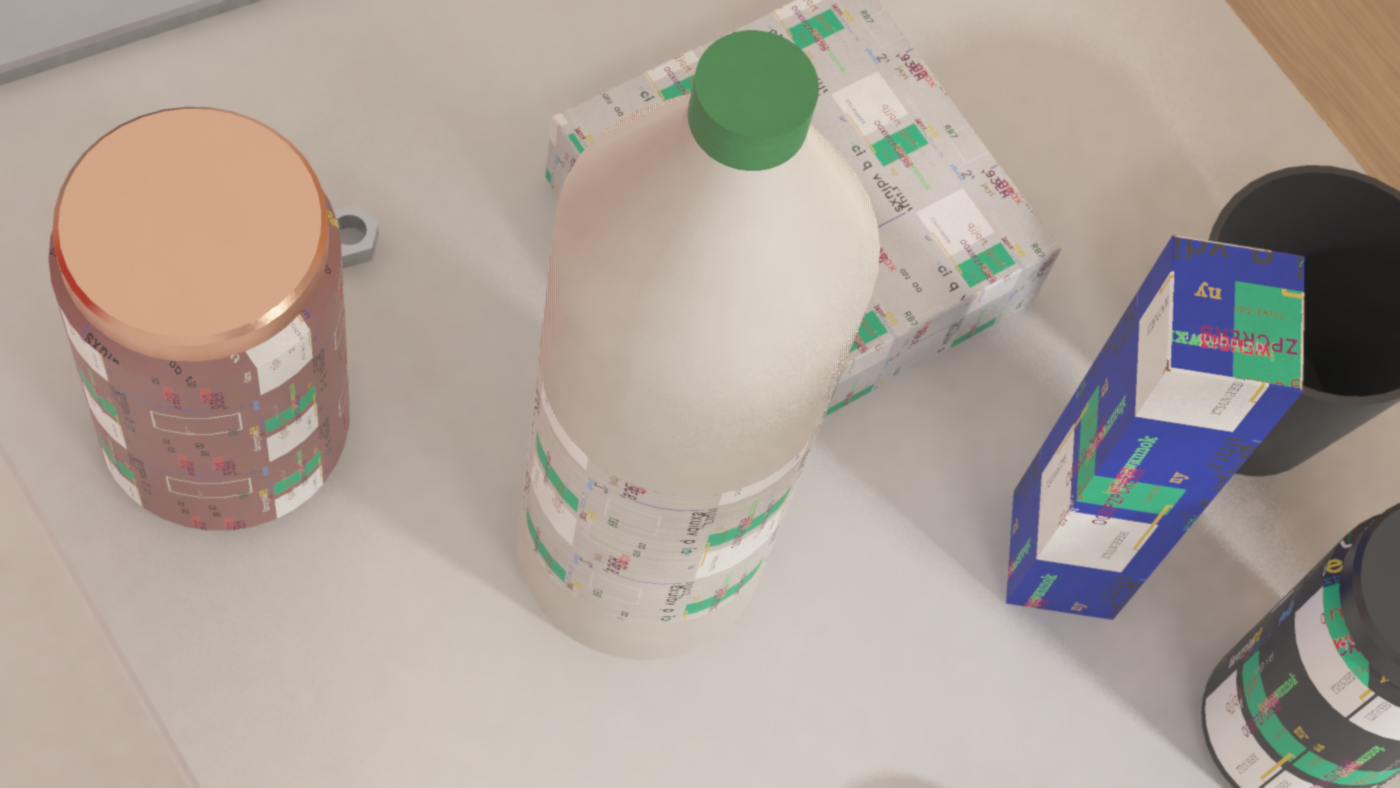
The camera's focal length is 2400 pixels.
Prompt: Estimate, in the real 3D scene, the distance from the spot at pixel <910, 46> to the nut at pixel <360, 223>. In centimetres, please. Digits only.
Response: 21.5

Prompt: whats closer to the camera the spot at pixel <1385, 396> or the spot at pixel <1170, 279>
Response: spot at pixel <1170, 279>

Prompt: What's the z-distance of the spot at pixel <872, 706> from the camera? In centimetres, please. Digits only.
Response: 83.9

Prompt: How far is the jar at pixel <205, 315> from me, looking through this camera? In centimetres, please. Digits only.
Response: 70.6

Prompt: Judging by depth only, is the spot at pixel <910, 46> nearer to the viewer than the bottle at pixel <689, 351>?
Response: no

